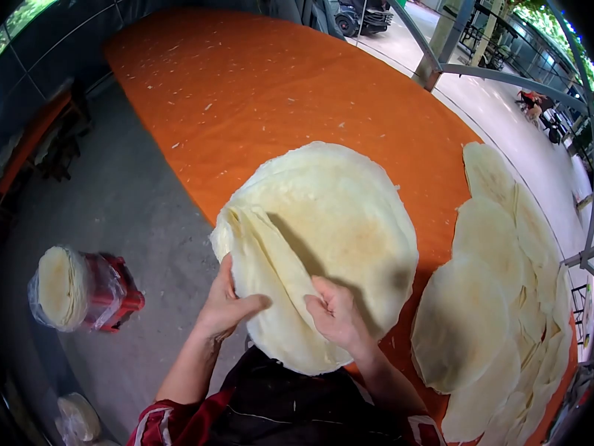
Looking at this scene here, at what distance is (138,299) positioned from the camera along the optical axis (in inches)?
44.83

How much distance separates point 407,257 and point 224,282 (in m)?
0.347

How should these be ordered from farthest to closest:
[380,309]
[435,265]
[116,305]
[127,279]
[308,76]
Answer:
[127,279], [116,305], [308,76], [435,265], [380,309]

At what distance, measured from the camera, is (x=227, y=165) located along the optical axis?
560 millimetres

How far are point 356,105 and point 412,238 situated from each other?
0.494 meters

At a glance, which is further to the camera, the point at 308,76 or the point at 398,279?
the point at 308,76

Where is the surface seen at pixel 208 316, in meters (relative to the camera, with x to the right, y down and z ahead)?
(-0.102, 0.109, 0.236)

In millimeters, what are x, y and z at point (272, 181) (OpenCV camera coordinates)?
(-47, -82, 443)

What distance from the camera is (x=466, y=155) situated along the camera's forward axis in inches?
25.88

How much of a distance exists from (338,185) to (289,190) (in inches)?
3.99

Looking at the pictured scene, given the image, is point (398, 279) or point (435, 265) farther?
point (435, 265)

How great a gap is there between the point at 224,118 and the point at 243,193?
347 mm

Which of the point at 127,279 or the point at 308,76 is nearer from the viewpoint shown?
the point at 308,76

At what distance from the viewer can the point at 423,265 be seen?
20.51 inches

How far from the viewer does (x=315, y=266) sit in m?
0.408

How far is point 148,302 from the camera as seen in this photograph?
114.6cm

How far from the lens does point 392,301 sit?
385 mm

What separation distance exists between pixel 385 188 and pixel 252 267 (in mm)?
340

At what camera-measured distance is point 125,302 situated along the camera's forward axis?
3.607 feet

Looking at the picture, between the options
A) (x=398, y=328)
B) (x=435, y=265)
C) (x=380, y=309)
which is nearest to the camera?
(x=380, y=309)

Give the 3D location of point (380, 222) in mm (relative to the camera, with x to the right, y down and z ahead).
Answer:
(172, 0, 451)

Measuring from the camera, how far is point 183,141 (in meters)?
0.591

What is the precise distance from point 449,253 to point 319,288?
1.538ft
